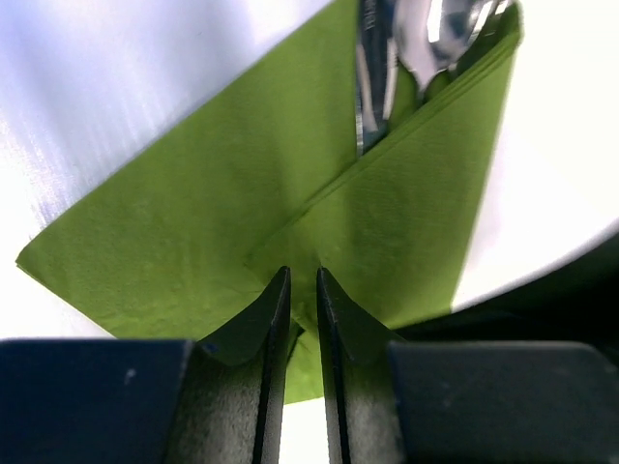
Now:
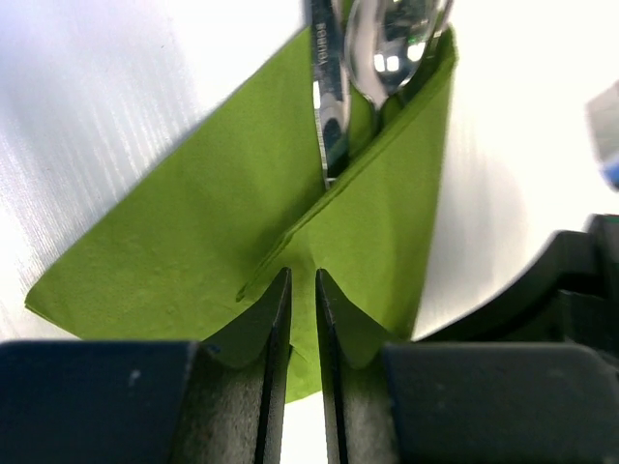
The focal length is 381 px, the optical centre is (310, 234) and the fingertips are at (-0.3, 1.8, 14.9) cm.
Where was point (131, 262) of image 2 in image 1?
[137, 230]
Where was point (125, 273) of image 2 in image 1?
[130, 242]
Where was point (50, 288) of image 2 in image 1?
[46, 249]
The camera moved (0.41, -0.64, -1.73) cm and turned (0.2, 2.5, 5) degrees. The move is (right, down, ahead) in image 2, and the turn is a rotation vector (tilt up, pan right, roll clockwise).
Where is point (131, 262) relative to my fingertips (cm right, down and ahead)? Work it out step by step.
In image 1: (137, 230)
Lens distortion: small
With the camera's turn undone = (137, 230) rotated by (-0.2, -2.5, -5) degrees = (117, 247)
Disparity in y = 247 − 262 = -15 px
Pixels from centre = 247 − 234 = 13 px
Depth = (focal length × move down − pixels from centre × move ahead) / disparity = (381 × (-0.64) − 13 × (-1.73)) / (-15) = (-243.84 − (-22.49)) / (-15) = -221.35 / (-15) = 14.8 cm
Right of the camera = (x − centre x) × depth / focal length = (131 − 310) × 14.8 / 381 = -7.0 cm
Down from the camera = (y − centre y) × depth / focal length = (262 − 234) × 14.8 / 381 = 1.1 cm
From the fingertips = (right, down, depth) − fingertips = (-7.0, 1.1, 14.8) − (-0.3, 1.8, 14.9) = (-6.7, -0.7, -0.1) cm
Would the fingertips close on that exact spot? no
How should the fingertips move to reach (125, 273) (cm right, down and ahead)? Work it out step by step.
In image 1: (130, 242)
Lens distortion: small
With the camera's turn undone = (130, 242) rotated by (-0.2, -2.5, -5) degrees = (111, 260)
Disparity in x = 111 − 125 = -14 px
Pixels from centre = 111 − 310 = -199 px
Depth = (focal length × move right − pixels from centre × move ahead) / disparity = (381 × 0.41 − (-199) × (-1.73)) / (-14) = (156.21 − 344.27) / (-14) = -188.06 / (-14) = 13.4 cm
Right of the camera = (x − centre x) × depth / focal length = (125 − 310) × 13.4 / 381 = -6.5 cm
Down from the camera = (y − centre y) × depth / focal length = (273 − 234) × 13.4 / 381 = 1.4 cm
From the fingertips = (right, down, depth) − fingertips = (-6.5, 1.4, 13.4) − (-0.3, 1.8, 14.9) = (-6.2, -0.4, -1.5) cm
Would the fingertips close on that exact spot? no
